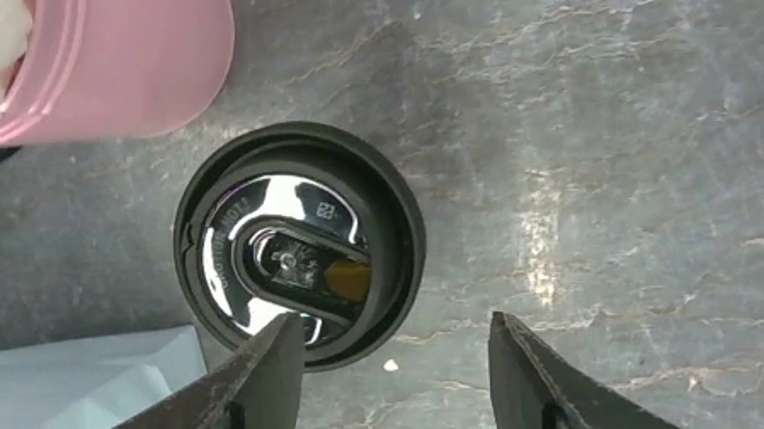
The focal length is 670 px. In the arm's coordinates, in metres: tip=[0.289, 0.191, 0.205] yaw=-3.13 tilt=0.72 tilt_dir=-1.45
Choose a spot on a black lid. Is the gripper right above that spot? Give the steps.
Black lid: pixel (300, 222)
Going straight down, the gripper lands at: (419, 261)
Offset right in the picture ≈ -0.039 m
Offset up in the picture ≈ 0.014 m
Picture right, in the arm's axes = (cos(yaw), sin(yaw)) = (cos(-3.13), sin(-3.13)) = (-1.000, -0.012)
Picture up, in the arm's axes = (-sin(yaw), cos(yaw)) = (0.012, -1.000)
Move = offset right * picture right + offset up * picture up = -0.039 * (-1.000, -0.012) + 0.014 * (0.012, -1.000) = (0.039, -0.014) m
Target = tip + move = (0.289, 0.191) + (0.039, -0.014) = (0.328, 0.177) m
Distance to move = sqrt(0.039^2 + (-0.014)^2) = 0.041 m
Lined up (within 0.02 m)? 0.041 >= 0.02, so no
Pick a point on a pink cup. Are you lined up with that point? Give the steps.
Pink cup: pixel (126, 60)
Going straight down, the gripper lands at: (419, 261)
Offset right in the picture ≈ -0.103 m
Offset up in the picture ≈ 0.069 m
Picture right, in the arm's axes = (cos(yaw), sin(yaw)) = (cos(-3.13), sin(-3.13)) = (-1.000, -0.012)
Picture up, in the arm's axes = (-sin(yaw), cos(yaw)) = (0.012, -1.000)
Move = offset right * picture right + offset up * picture up = -0.103 * (-1.000, -0.012) + 0.069 * (0.012, -1.000) = (0.104, -0.068) m
Target = tip + move = (0.289, 0.191) + (0.104, -0.068) = (0.393, 0.123) m
Distance to move = sqrt(0.104^2 + (-0.068)^2) = 0.124 m
Lined up (within 0.02 m)? 0.124 >= 0.02, so no
